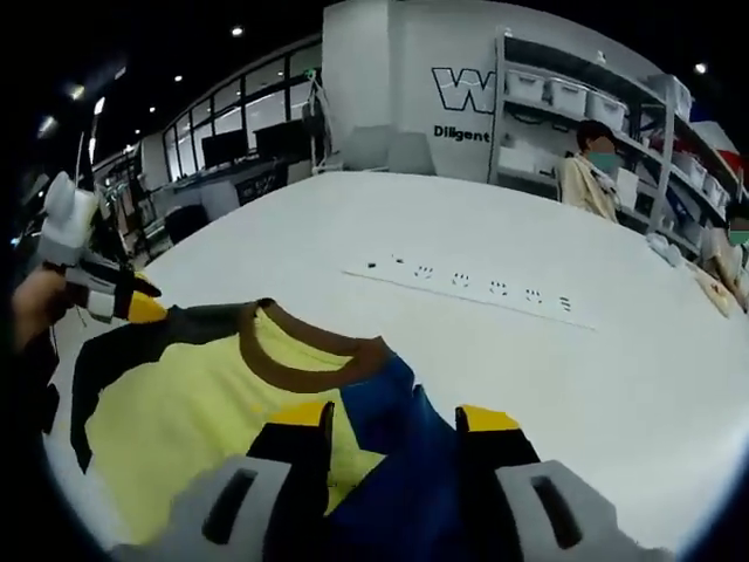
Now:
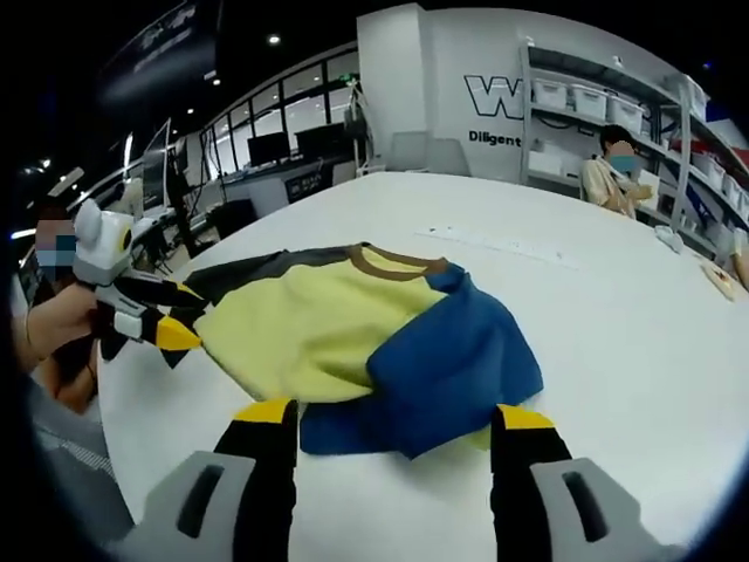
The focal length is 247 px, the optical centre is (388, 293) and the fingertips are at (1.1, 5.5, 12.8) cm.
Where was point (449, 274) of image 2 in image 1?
[387, 379]
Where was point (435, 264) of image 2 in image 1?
[366, 349]
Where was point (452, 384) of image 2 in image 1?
out of view
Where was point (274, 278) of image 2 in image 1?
[151, 363]
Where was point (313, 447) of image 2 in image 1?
out of view
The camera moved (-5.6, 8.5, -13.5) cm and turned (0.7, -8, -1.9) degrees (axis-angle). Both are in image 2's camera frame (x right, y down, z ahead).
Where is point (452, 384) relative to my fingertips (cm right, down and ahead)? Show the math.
Same point in image 1: out of view, so can't triangulate
Depth by eye ≈ 13.5 cm
Right of the camera ≈ 3.8 cm
Down from the camera ≈ 5.4 cm
From the fingertips = (right, down, depth) - fingertips = (3.8, 5.4, 13.5) - (1.1, 5.5, 12.8) = (2.7, -0.1, 0.7) cm
Is that point where the fingertips would close? maybe
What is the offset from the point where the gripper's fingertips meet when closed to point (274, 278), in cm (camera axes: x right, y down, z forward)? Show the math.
Same point in image 1: (151, 363)
Lens distortion: too large to triangulate
Depth by eye ≈ 31.8 cm
Right of the camera ≈ -15.9 cm
Down from the camera ≈ -2.1 cm
From the fingertips = (right, down, depth) - fingertips = (-15.9, -2.1, 31.8) - (1.1, 5.5, 12.8) = (-17.0, -7.6, 19.0) cm
Is that point where the fingertips would close? no
